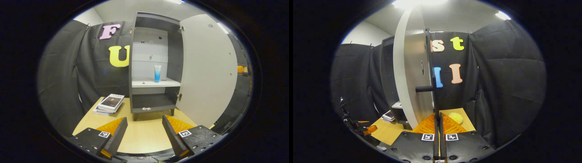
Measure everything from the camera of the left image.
The spot at (136, 106) is how far from the blue-and-white tube seen at (157, 73), in inches? Number only.

13.6

The spot at (199, 70) is how far from the spot at (148, 39), in inches? Number only.

23.9

The spot at (191, 87) is how far from the spot at (137, 118), in inches? Number only.

20.7

The spot at (130, 81) is how far from the spot at (106, 88), in inches? Number only.

26.5

